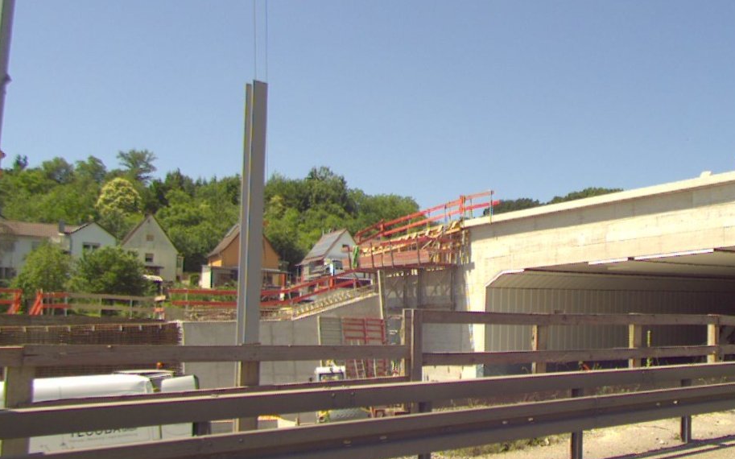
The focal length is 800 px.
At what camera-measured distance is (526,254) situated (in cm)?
3384

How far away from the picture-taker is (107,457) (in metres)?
15.8

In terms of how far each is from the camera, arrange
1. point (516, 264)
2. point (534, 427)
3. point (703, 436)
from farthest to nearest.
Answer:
point (516, 264) > point (703, 436) > point (534, 427)

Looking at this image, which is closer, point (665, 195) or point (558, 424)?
point (558, 424)

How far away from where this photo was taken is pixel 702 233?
27.1 metres

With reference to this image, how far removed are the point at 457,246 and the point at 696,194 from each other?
12.5 meters

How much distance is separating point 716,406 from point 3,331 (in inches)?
1027

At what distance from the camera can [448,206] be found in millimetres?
37379

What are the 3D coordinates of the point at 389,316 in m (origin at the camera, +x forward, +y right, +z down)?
(37.75, 1.07, 3.98)

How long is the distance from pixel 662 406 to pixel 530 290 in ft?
97.1

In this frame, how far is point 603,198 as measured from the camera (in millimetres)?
30421

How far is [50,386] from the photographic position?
15.7 m

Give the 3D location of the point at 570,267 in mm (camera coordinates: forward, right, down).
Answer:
(35101, 9084, 1645)

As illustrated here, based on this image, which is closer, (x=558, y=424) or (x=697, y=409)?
(x=558, y=424)

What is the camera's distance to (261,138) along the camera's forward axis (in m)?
11.0

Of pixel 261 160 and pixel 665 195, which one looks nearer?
pixel 261 160

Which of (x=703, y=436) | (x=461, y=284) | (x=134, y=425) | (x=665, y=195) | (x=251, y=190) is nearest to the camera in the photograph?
(x=134, y=425)

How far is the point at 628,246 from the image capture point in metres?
29.6

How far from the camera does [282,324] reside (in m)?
34.6

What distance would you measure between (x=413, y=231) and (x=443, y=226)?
2256mm

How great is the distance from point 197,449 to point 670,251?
18.7m

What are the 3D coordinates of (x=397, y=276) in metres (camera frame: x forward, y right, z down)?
(41.12, 1.61, 2.36)

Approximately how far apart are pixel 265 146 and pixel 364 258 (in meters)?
29.2
